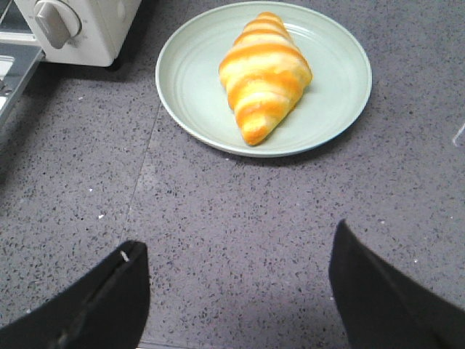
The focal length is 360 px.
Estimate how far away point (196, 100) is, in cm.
34.1
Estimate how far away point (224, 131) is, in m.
0.321
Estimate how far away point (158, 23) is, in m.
0.414
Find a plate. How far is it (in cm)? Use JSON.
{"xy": [191, 91], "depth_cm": 34.8}
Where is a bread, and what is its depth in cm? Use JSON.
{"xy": [265, 73], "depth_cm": 30.2}
